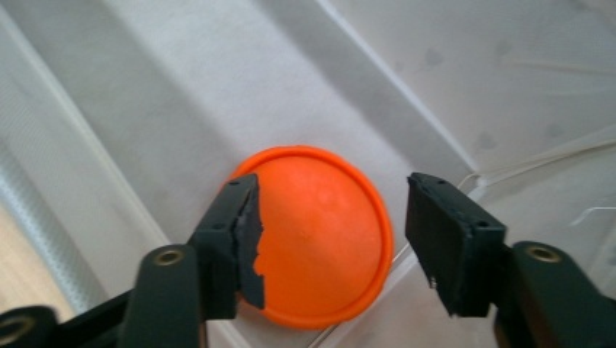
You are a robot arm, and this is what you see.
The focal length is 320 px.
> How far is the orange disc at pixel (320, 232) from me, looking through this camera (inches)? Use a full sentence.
From where the picture was taken, the orange disc at pixel (320, 232) is about 10.0 in away.
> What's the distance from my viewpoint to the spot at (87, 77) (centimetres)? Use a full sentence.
The spot at (87, 77) lies at roughly 28.2 cm from the camera.
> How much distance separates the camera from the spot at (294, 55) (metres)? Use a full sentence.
From the viewpoint of this photo, the spot at (294, 55) is 0.320 m away.
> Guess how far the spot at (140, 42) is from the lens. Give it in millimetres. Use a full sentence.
From the lens, the spot at (140, 42) is about 299 mm away.
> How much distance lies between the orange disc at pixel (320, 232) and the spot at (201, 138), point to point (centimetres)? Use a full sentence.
From the orange disc at pixel (320, 232) to the spot at (201, 138) it is 13.5 cm.
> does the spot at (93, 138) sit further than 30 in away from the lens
no
